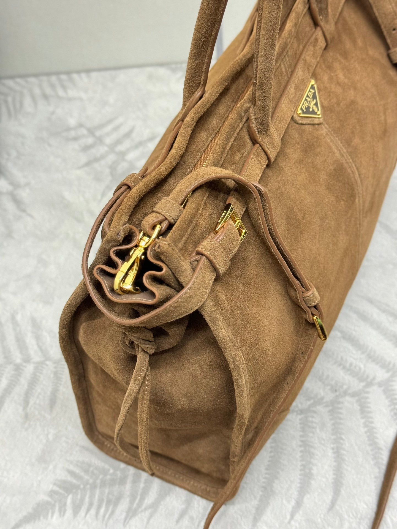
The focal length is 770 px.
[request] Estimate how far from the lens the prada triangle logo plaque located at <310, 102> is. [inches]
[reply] It's about 27.5 inches away.
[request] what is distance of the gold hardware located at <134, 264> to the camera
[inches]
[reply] That's 22.5 inches.
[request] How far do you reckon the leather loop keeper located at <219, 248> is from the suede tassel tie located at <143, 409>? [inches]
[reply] approx 5.6 inches
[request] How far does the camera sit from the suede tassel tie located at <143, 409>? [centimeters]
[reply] Its depth is about 60.8 centimeters.
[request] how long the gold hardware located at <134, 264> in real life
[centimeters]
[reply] Best guess, 5.8 centimeters.
